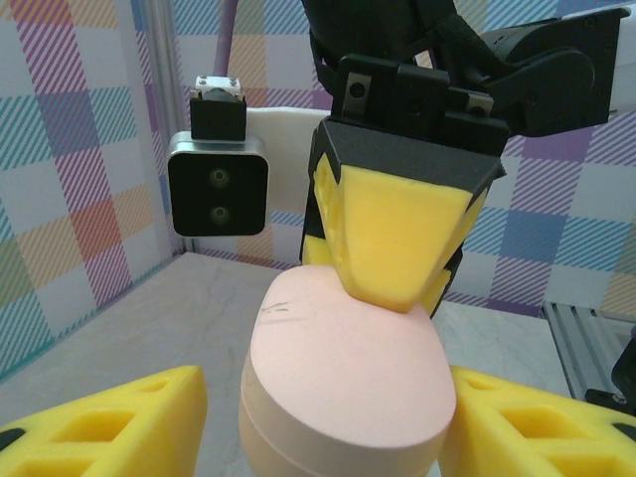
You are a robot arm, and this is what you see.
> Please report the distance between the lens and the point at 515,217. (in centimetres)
65.5
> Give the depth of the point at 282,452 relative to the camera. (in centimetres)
6.4
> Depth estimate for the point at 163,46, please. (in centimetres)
71.3
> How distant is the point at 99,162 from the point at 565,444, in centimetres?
73.5
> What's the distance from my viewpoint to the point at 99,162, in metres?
0.655
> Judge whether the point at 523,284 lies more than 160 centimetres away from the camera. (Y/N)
N.
